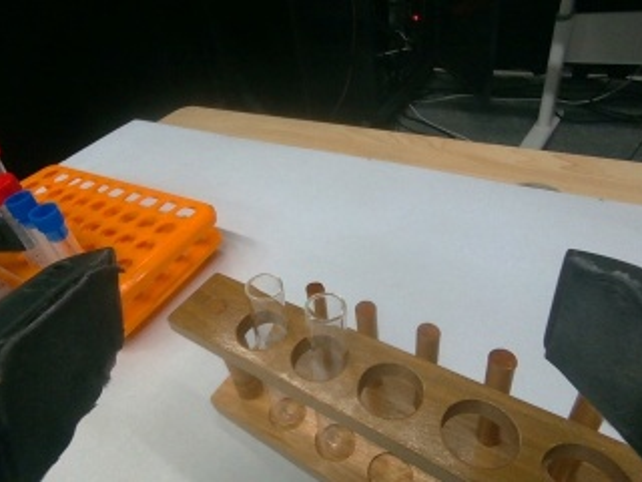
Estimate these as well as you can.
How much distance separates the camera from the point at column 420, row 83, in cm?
~204.7 centimeters
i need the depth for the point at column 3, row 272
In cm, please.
~32.9 centimeters
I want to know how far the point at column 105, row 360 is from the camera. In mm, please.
~77 millimeters
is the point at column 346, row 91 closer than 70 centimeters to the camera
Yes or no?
No
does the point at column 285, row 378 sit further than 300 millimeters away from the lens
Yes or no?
No
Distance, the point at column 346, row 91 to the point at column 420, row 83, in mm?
~598 millimeters
